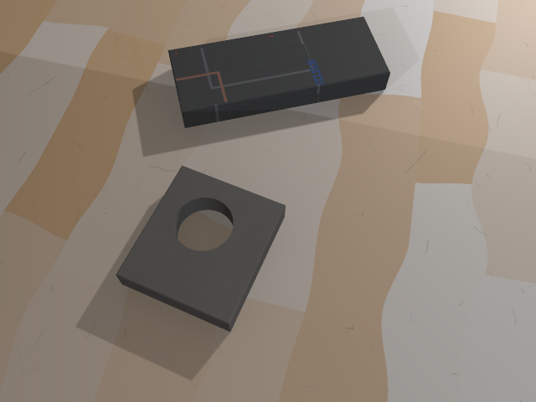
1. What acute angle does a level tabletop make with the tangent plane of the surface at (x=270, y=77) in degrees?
0 deg.
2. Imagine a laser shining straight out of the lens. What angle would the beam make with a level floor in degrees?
61 deg.
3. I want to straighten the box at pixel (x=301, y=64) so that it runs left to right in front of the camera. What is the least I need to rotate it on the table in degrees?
14 deg.
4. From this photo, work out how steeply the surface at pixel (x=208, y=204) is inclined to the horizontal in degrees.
90 deg.
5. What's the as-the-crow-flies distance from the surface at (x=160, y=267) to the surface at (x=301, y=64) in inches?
6 in.
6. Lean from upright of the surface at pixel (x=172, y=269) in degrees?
90 deg.
